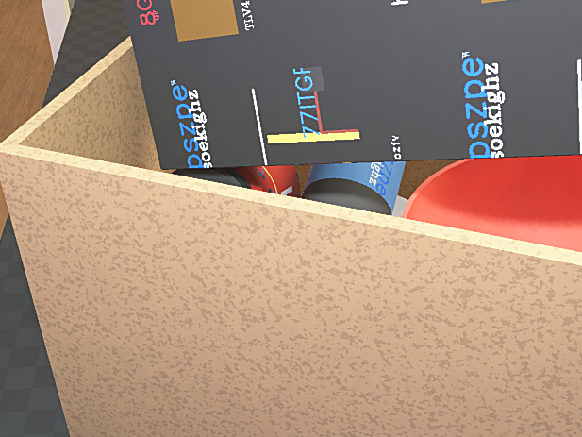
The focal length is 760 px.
### Are the camera and point (407,432) separated by more than 0.9 m? (yes/no)
No.

### Point (433,168) or point (119,129), farther from camera?
Point (433,168).

### Taking point (560,85) as the reference, how far behind it is point (424,170) in depth? Give it in metres.
0.281 m.

### Say whether point (22,418) is located less than 0.4 m from the camera that shot this. (yes/no)
No.

### Distance from camera to point (33,321): does it exceed 1 m? (yes/no)
No.

